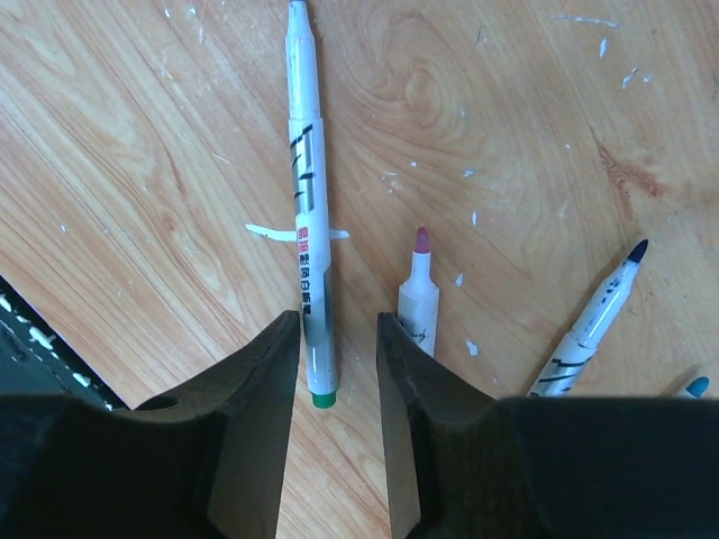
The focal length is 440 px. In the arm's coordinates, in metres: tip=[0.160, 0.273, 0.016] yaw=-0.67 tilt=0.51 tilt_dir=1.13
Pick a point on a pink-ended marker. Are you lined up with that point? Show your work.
Pink-ended marker: at (418, 308)
Spot straight below the gripper: (337, 324)
Offset right in the image ≈ 0.027 m
Offset up in the image ≈ 0.010 m
Image right, in the arm's axes = (cos(yaw), sin(yaw)) = (cos(-0.67), sin(-0.67)) = (0.784, -0.621)
Image up, in the arm's axes = (-sin(yaw), cos(yaw)) = (0.621, 0.784)
Move = offset right × image right + offset up × image up = 0.027 × (0.784, -0.621) + 0.010 × (0.621, 0.784) = (0.027, -0.009) m
Target = tip + move = (0.160, 0.273) + (0.027, -0.009) = (0.187, 0.264) m
Length of the move = √(0.027² + (-0.009)²) = 0.028 m
Lined up (within 0.02 m)? 0.028 ≥ 0.02, so no
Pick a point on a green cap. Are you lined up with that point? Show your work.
Green cap: at (322, 401)
Spot straight below the gripper: (337, 324)
Offset right in the image ≈ -0.005 m
Offset up in the image ≈ -0.029 m
Image right, in the arm's axes = (cos(yaw), sin(yaw)) = (cos(-0.67), sin(-0.67)) = (0.784, -0.621)
Image up, in the arm's axes = (-sin(yaw), cos(yaw)) = (0.621, 0.784)
Move = offset right × image right + offset up × image up = -0.005 × (0.784, -0.621) + (-0.029) × (0.621, 0.784) = (-0.022, -0.020) m
Target = tip + move = (0.160, 0.273) + (-0.022, -0.020) = (0.138, 0.253) m
Length of the move = √((-0.022)² + (-0.020)²) = 0.030 m
Lined up (within 0.02 m)? 0.030 ≥ 0.02, so no
